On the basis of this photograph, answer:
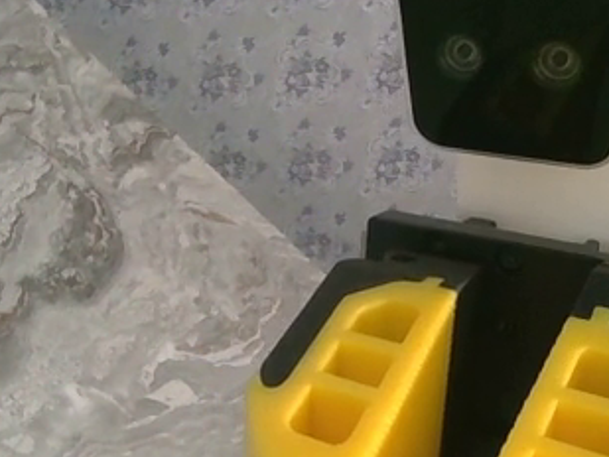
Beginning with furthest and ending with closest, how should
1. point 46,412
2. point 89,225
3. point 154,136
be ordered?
point 154,136 > point 89,225 > point 46,412

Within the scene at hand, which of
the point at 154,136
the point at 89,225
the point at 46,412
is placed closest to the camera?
the point at 46,412

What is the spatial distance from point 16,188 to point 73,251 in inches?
2.28

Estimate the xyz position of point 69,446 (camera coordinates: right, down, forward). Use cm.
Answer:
(-13.3, 12.4, 44.7)

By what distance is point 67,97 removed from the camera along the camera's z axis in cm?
63.8

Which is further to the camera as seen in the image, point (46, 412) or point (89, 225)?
point (89, 225)

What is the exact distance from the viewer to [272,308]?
2.105ft

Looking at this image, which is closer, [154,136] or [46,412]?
[46,412]

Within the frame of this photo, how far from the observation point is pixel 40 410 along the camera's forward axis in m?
0.449

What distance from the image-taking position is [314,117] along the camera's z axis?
0.691 meters

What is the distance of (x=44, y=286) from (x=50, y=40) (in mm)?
260

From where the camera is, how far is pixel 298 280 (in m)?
0.691

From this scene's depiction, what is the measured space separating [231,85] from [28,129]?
0.631 ft

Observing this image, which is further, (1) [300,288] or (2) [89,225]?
(1) [300,288]

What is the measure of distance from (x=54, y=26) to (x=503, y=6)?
626 millimetres

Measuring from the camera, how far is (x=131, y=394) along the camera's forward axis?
496 millimetres

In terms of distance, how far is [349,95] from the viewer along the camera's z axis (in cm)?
67.3

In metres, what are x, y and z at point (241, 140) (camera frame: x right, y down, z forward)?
(-0.057, -0.081, 0.722)

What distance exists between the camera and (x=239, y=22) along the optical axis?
684 millimetres

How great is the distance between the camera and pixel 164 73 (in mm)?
726

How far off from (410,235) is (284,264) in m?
0.546

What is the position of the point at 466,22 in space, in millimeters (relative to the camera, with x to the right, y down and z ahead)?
(28, -35, 131)

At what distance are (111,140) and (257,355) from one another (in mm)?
211
